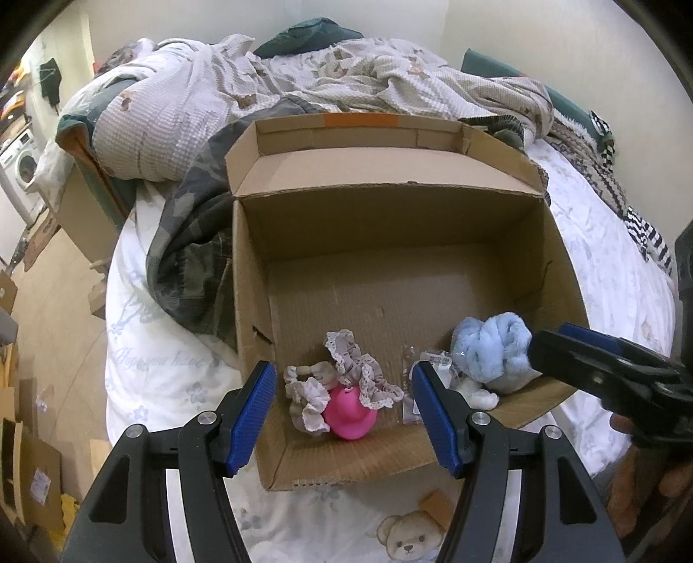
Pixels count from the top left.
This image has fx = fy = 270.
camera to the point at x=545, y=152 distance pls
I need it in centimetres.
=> approximately 62 centimetres
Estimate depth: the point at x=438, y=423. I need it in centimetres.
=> approximately 8 centimetres
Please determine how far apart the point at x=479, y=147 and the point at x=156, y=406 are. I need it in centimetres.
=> approximately 49 centimetres
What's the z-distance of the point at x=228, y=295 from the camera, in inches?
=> approximately 9 inches
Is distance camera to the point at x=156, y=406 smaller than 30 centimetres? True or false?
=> true
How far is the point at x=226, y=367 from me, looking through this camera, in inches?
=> approximately 9 inches
